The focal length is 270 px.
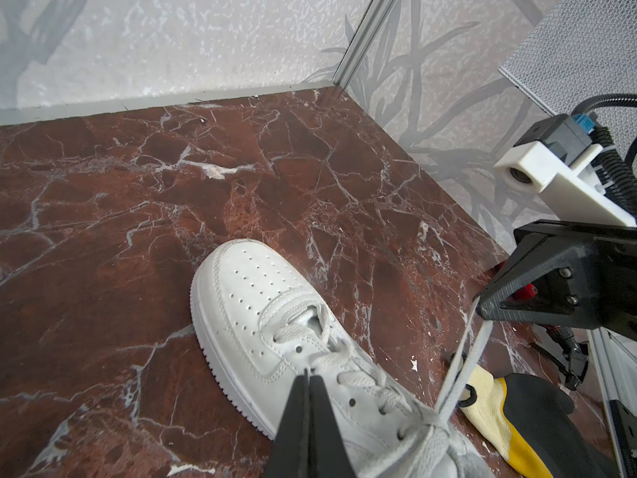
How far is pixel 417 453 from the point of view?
0.121m

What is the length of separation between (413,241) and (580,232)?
21.0cm

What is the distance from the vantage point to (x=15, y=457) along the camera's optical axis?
0.131 metres

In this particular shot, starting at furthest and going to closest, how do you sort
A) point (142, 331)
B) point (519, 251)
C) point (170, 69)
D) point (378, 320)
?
point (170, 69) → point (378, 320) → point (519, 251) → point (142, 331)

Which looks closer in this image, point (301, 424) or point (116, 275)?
point (301, 424)

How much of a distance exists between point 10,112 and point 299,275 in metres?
0.297

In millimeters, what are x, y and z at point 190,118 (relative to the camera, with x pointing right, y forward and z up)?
(-156, 321, 138)

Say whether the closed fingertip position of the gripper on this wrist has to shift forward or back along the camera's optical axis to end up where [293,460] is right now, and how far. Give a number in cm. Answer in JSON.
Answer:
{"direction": "back", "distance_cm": 3.4}

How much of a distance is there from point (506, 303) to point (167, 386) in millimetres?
265

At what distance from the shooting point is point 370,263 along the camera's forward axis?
13.56 inches

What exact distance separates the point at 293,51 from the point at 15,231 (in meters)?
0.479

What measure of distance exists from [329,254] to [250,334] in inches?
6.63

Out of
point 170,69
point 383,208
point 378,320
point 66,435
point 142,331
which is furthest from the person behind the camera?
point 383,208

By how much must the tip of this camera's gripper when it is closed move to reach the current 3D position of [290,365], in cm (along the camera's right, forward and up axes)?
(-1.2, 6.0, -1.7)

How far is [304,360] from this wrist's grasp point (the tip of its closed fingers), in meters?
0.063

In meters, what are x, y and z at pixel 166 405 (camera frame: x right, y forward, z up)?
(-0.099, 0.171, -0.101)

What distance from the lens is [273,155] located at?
14.37 inches

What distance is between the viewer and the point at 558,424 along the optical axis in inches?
12.34

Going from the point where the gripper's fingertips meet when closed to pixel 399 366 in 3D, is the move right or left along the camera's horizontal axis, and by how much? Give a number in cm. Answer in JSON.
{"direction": "right", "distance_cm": 8.7}

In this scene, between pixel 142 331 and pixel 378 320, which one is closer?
pixel 142 331

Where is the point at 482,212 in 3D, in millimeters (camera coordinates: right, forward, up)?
(383, 645, 59)

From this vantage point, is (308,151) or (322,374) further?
(308,151)

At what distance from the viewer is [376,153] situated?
1.725 ft

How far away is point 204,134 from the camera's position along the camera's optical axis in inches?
12.52

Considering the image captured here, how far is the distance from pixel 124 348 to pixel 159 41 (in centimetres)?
31.4

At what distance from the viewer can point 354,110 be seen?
0.586 m

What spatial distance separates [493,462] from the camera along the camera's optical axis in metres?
0.275
